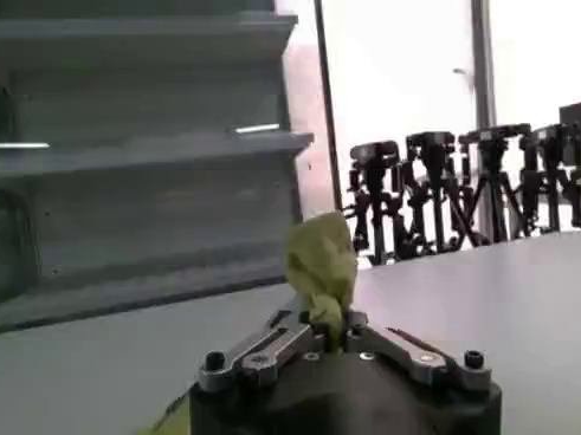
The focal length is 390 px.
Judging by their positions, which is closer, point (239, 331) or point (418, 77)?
point (239, 331)

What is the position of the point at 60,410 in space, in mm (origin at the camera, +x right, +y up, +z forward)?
(-207, -174, 357)

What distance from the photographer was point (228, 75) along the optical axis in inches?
57.42

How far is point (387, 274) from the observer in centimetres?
65.3

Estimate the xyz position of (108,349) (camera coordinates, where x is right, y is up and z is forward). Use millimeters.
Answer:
(-225, -163, 489)

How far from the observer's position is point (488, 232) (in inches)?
63.48

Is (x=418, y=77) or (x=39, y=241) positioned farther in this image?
(x=418, y=77)

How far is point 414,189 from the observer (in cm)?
135.4

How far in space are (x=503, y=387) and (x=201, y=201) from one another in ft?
4.048

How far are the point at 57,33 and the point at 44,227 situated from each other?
616 millimetres

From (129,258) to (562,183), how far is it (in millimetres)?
1659

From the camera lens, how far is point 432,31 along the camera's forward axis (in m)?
1.828

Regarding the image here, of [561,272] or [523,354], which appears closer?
[523,354]

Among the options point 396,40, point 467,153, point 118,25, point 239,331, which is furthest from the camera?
point 396,40

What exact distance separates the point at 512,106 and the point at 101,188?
1924mm

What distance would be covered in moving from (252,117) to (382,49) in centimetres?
73.6

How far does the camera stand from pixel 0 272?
3.697ft

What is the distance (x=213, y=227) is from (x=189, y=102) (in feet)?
1.510

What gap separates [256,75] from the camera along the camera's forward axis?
1.484 metres

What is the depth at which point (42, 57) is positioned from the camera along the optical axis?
1.150 meters

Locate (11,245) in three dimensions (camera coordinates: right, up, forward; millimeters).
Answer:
(-842, -84, 1209)

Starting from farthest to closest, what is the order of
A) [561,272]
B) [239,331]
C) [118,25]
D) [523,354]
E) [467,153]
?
[467,153], [118,25], [561,272], [239,331], [523,354]

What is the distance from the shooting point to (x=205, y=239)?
1.426 meters
